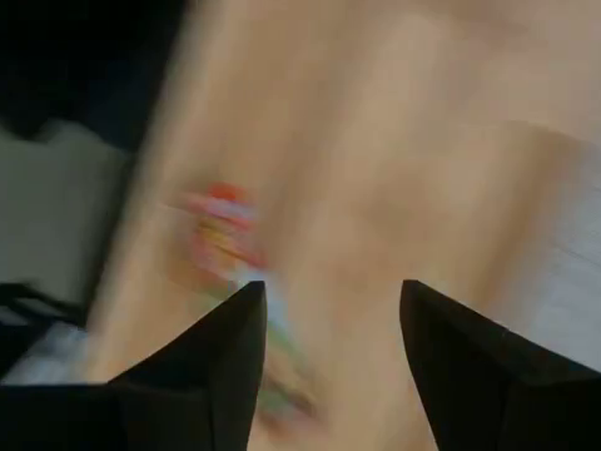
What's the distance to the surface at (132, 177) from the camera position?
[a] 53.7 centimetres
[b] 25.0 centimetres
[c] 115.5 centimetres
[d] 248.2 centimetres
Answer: b
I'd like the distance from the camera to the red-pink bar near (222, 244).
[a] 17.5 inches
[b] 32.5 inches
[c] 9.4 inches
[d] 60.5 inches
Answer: c
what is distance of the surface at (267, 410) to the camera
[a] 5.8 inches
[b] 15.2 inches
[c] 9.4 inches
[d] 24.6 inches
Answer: c
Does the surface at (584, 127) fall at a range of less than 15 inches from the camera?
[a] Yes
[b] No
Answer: a
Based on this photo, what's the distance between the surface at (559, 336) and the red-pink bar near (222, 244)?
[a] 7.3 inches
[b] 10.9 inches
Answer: a
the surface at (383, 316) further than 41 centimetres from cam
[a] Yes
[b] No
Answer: b
